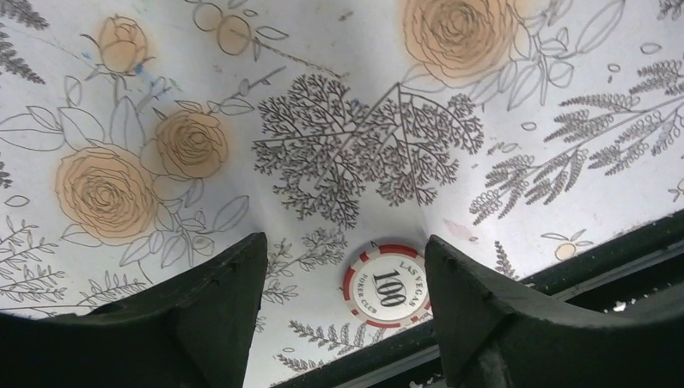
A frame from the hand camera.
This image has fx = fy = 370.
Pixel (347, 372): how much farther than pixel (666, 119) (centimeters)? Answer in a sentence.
The distance from the camera to pixel (347, 372) minus the distance to pixel (666, 119) comes out to 4.3 cm.
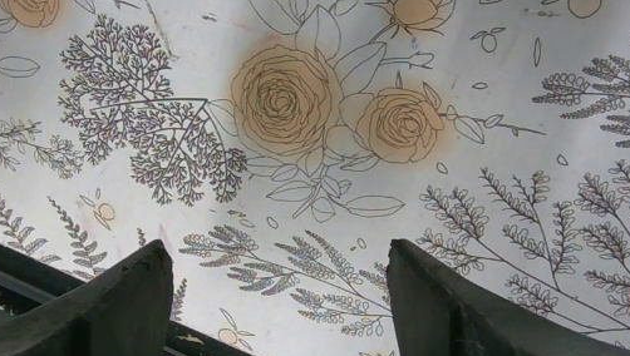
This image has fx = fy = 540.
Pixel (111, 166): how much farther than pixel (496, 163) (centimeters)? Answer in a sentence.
The distance from the camera to pixel (111, 166) minus the distance to pixel (496, 163) comes out to 3.1 cm.
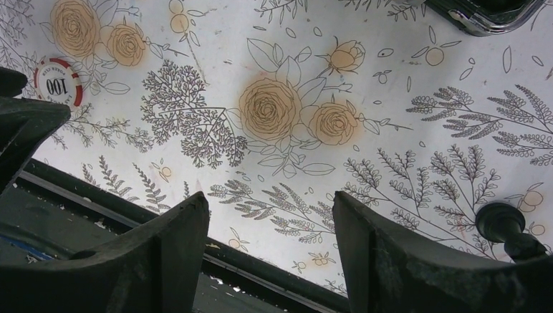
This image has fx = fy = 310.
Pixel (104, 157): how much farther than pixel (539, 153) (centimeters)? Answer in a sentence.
The distance from the camera to pixel (104, 157) minus the distance to pixel (539, 153) comes out to 6.6 cm.
